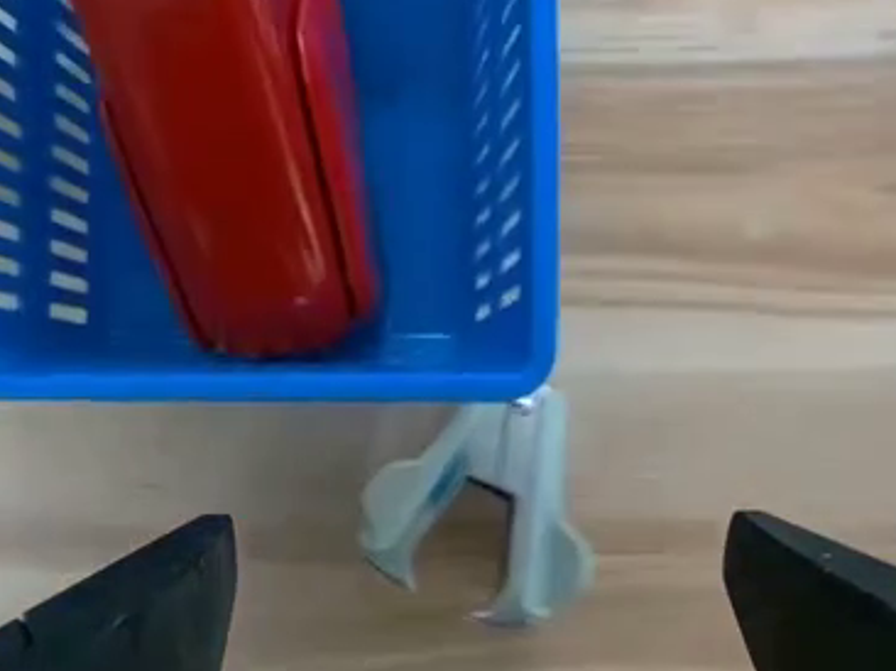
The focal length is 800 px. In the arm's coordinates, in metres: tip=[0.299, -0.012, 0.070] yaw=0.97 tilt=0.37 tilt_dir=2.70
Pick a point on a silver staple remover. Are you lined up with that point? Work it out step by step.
Silver staple remover: at (534, 510)
Going straight down, the gripper lands at: (488, 487)
Gap right in the image ≈ 0.011 m
Gap up in the image ≈ -0.005 m
Image right, in the arm's axes = (cos(yaw), sin(yaw)) = (cos(0.97), sin(0.97)) = (0.565, 0.825)
Image up, in the arm's axes = (-sin(yaw), cos(yaw)) = (-0.825, 0.565)
Move = gap right × image right + gap up × image up = 0.011 × (0.565, 0.825) + (-0.005) × (-0.825, 0.565) = (0.010, 0.006) m
Goal = tip + move = (0.299, -0.012) + (0.010, 0.006) = (0.309, -0.006) m
Distance to move = √(0.010² + 0.006²) = 0.012 m
Lined up (within 0.02 m)? 0.012 < 0.02, so yes
